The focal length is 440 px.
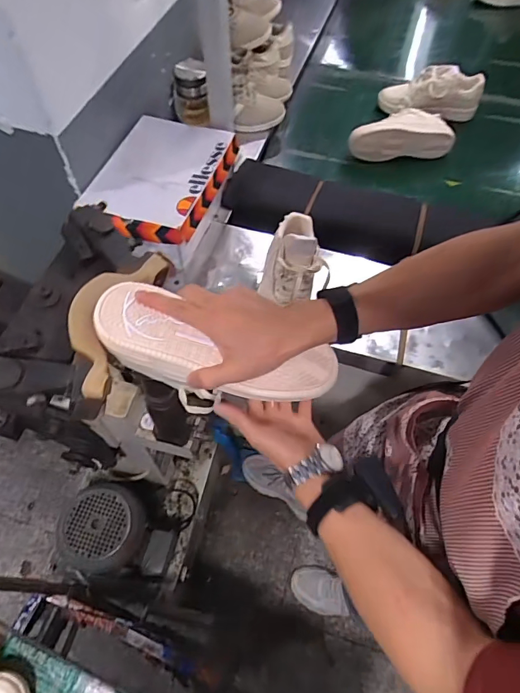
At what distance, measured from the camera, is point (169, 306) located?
0.449 metres

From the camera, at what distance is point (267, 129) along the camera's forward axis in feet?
3.596

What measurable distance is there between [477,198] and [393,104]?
32.9 cm

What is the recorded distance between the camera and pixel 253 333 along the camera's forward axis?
16.94 inches

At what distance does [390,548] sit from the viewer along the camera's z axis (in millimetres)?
397

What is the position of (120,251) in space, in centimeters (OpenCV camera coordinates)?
(-16.7, -11.3, 52.1)

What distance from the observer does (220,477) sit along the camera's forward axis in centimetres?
141.9

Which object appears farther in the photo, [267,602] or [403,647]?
[267,602]

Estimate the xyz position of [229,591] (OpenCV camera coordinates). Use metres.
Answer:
(-0.087, 0.700, 1.245)

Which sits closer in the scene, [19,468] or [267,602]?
[267,602]

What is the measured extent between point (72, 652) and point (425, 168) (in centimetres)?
155.5

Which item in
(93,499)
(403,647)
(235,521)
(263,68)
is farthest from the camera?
(235,521)

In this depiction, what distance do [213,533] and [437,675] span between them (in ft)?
3.608

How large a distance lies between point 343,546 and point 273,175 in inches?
32.01

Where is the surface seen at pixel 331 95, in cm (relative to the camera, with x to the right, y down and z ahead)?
(19.8, -70.1, 121.9)

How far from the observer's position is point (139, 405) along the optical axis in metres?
0.767

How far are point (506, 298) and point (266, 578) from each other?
1.148 m

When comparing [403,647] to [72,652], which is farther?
[72,652]

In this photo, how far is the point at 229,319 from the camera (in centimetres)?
43.8

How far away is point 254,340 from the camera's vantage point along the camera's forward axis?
43.1 cm

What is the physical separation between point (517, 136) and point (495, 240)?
106.7 centimetres

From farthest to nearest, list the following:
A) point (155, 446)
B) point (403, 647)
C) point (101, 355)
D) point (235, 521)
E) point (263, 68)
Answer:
1. point (235, 521)
2. point (263, 68)
3. point (155, 446)
4. point (101, 355)
5. point (403, 647)

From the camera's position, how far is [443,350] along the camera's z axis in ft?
2.668
